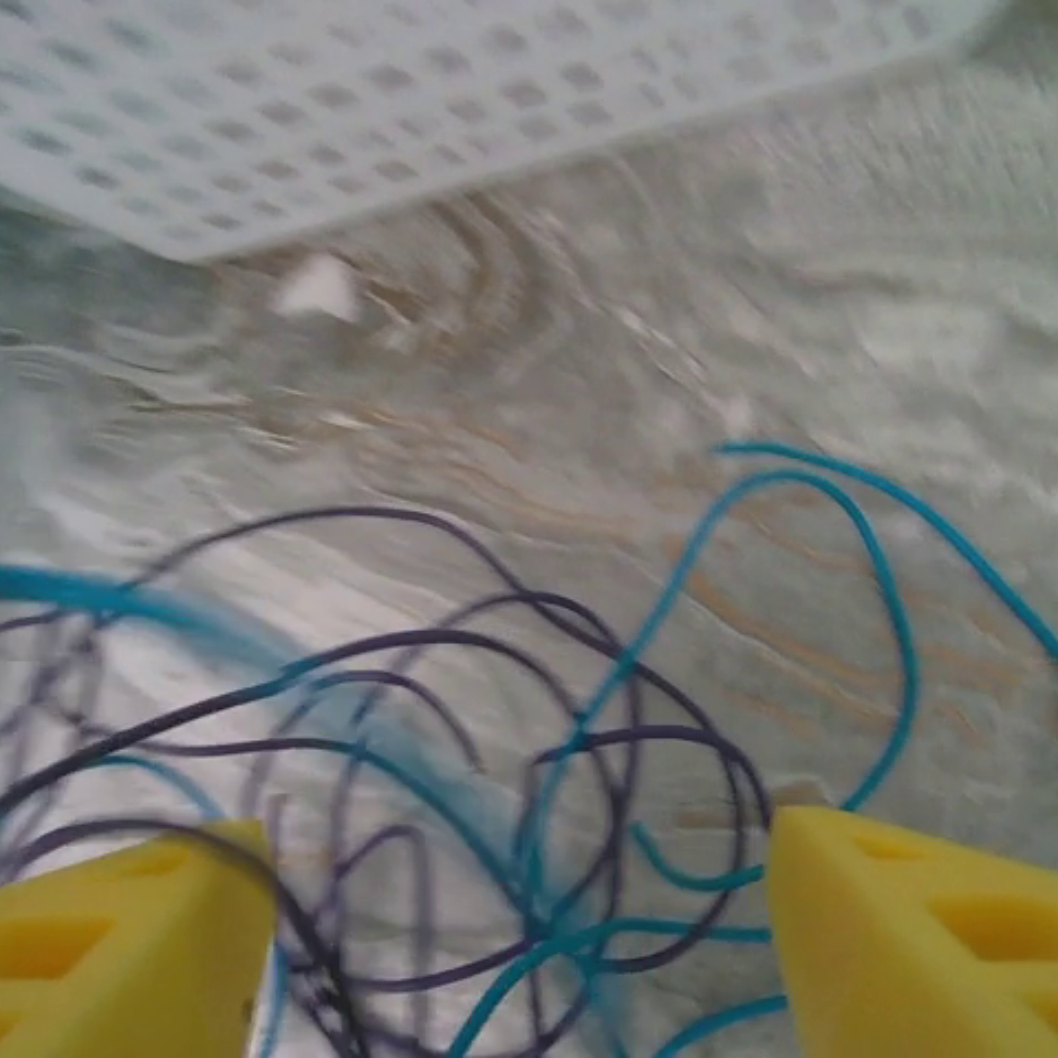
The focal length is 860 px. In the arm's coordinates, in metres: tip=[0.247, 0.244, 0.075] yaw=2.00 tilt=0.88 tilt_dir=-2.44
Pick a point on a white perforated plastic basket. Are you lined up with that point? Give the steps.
White perforated plastic basket: at (463, 111)
Going straight down, the gripper lands at: (625, 866)
Offset right in the picture ~ -0.013 m
Offset up in the picture ~ 0.133 m
Picture right, in the arm's axes = (cos(yaw), sin(yaw)) = (cos(2.00), sin(2.00)) = (-0.416, 0.909)
Picture up, in the arm's axes = (-sin(yaw), cos(yaw)) = (-0.909, -0.416)
Move = offset right * picture right + offset up * picture up = -0.013 * (-0.416, 0.909) + 0.133 * (-0.909, -0.416) = (-0.115, -0.067) m
Target = tip + move = (0.247, 0.244) + (-0.115, -0.067) = (0.132, 0.177) m
Distance to move = sqrt((-0.115)**2 + (-0.067)**2) = 0.133 m
Lined up (within 0.02 m)? 0.133 >= 0.02, so no
